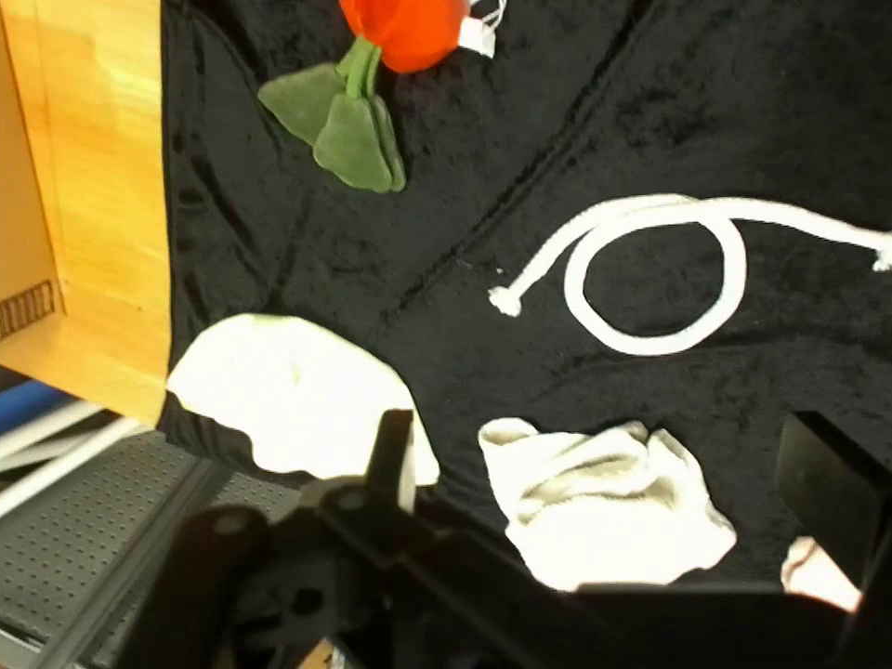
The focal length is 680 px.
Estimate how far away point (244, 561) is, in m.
0.098
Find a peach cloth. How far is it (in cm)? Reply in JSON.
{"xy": [812, 577], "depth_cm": 55.3}
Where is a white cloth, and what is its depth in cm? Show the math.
Location: (613, 517)
Endpoints: (500, 507), (707, 492)
Size in pixels = sqrt((707 - 500)**2 + (507 - 492)**2) = 208 px
Real size ~ 17.9 cm
Distance = focal length * real size / size in pixels = 680 * 17.9 / 208 = 58.5 cm
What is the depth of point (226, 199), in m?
0.588
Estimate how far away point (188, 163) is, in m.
0.583
